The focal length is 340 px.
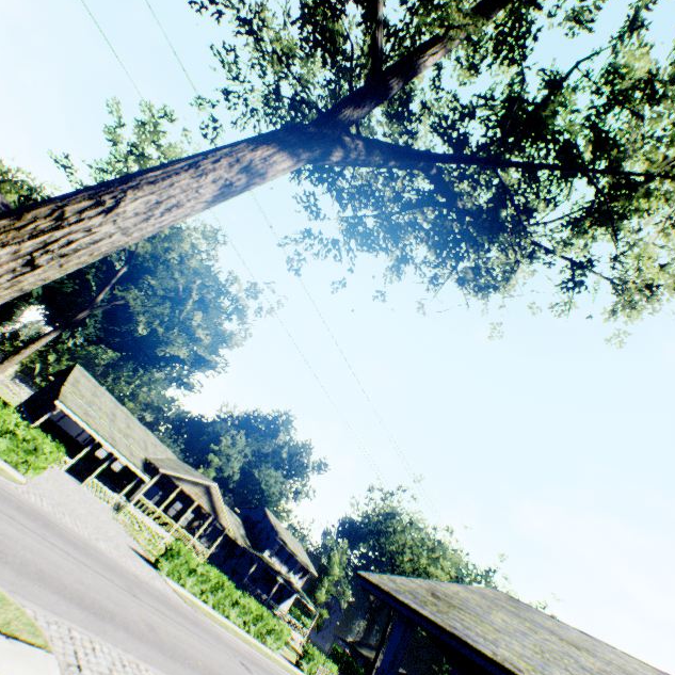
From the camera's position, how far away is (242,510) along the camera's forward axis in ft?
184

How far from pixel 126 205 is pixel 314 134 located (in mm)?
2365

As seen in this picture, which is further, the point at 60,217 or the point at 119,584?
the point at 119,584

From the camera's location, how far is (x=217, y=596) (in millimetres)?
24674

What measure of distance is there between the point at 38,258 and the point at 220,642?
24.0 metres

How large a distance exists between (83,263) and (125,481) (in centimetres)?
3883

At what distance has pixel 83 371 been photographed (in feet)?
115

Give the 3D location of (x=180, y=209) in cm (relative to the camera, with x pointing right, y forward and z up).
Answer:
(-134, 292, 110)

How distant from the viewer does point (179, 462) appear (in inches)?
1544

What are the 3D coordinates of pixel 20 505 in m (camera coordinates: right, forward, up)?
(-12.70, 13.73, -6.75)

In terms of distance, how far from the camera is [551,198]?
9.09 meters

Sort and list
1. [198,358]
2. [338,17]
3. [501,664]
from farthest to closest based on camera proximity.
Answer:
[198,358] > [338,17] > [501,664]

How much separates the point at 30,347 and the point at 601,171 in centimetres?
2763

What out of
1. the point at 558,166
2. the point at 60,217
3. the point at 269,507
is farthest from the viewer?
the point at 269,507

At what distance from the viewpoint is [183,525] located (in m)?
39.4

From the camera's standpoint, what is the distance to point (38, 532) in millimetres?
12780

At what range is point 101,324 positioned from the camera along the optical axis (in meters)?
52.9

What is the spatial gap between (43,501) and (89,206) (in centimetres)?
2047

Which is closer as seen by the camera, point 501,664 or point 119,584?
point 501,664

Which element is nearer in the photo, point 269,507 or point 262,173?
point 262,173

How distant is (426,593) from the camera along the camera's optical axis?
5665 millimetres

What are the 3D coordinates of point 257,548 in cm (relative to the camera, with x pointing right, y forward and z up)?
(-1122, 4802, -2957)

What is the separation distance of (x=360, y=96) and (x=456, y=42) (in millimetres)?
1876
